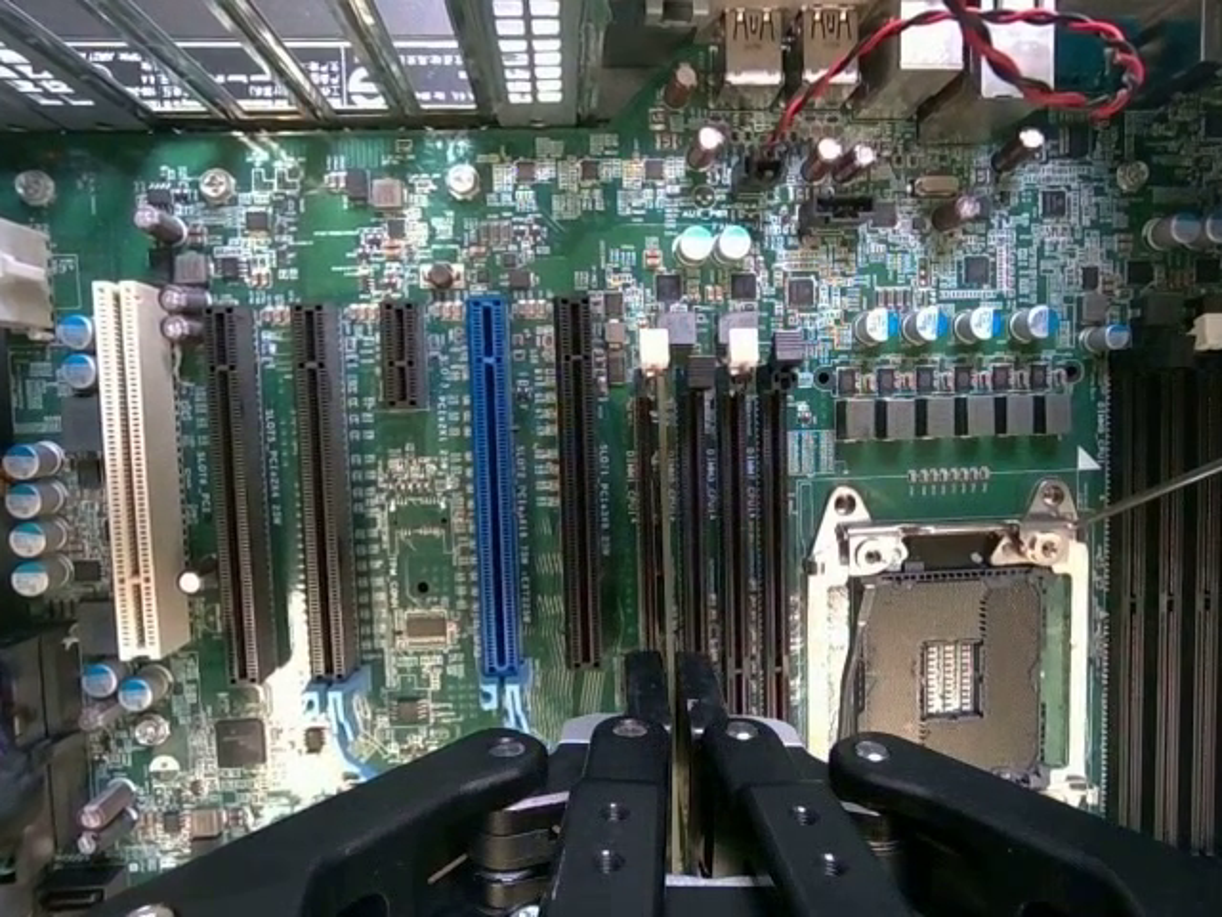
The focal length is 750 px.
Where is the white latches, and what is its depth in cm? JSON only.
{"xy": [655, 350], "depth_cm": 17.1}
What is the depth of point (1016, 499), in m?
0.20
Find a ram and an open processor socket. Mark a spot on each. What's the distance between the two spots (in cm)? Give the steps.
Ram: at (669, 574), depth ≈ 18.6 cm
Open processor socket: at (946, 648), depth ≈ 19.6 cm
Difference in the image plane ≈ 7.7 cm
Depth difference = 19.6 - 18.6 = 1.0 cm
Distance = sqrt(difference in the image plane^2 + depth difference^2) = sqrt(7.7^2 + 1.0^2) = 7.8 cm
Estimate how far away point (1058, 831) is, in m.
0.08
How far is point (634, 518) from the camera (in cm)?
19.0
